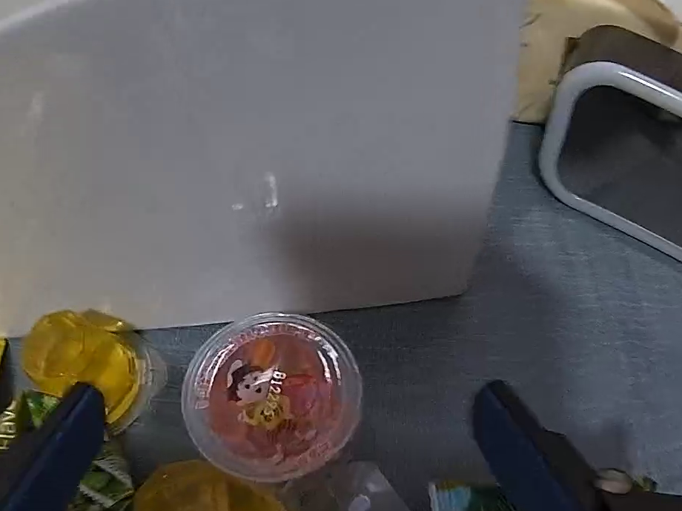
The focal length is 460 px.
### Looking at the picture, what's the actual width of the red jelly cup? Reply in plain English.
I'd put it at 5 cm.

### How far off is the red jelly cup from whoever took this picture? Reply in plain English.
Somewhere near 11 cm.

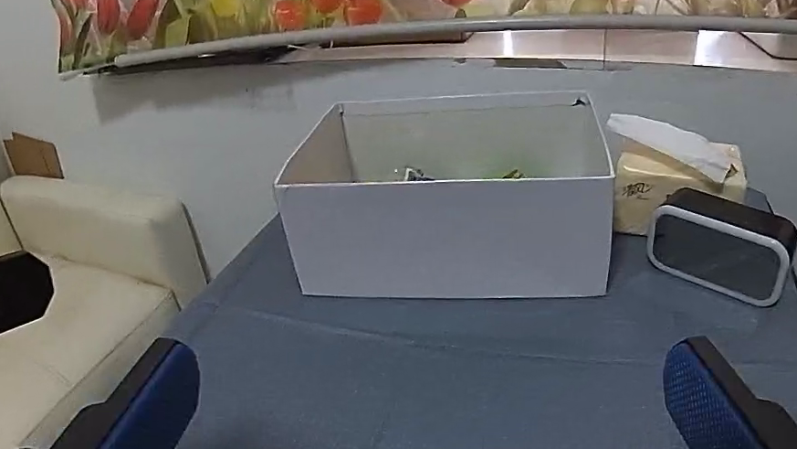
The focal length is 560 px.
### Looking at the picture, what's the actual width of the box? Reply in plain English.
I'd put it at 28 cm.

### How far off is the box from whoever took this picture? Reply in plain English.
Somewhere near 47 cm.

